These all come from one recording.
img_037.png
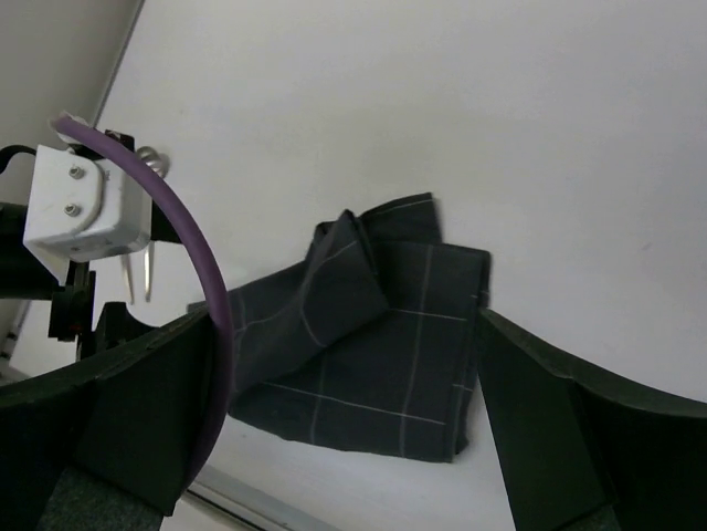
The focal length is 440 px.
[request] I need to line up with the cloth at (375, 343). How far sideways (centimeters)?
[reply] Right: 1.8 centimeters
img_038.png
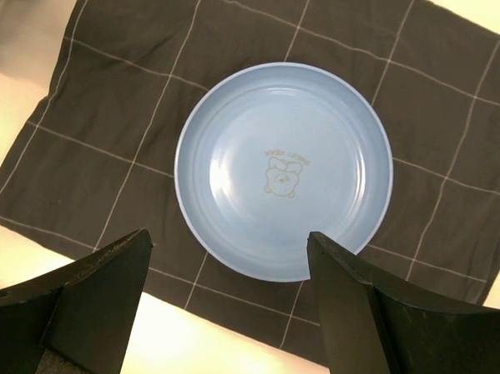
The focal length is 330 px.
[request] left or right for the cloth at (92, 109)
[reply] Left
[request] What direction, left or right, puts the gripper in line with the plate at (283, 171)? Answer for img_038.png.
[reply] Right
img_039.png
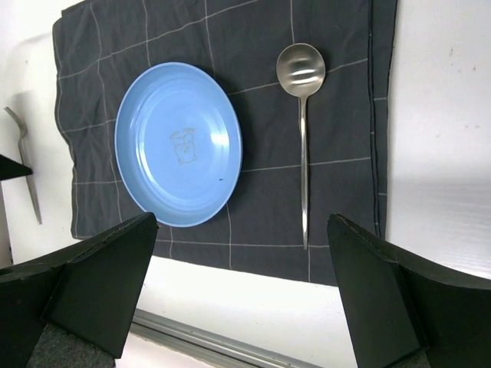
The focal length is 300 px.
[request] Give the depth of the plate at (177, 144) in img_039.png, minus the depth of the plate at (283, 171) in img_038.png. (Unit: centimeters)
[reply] 7.4 centimeters
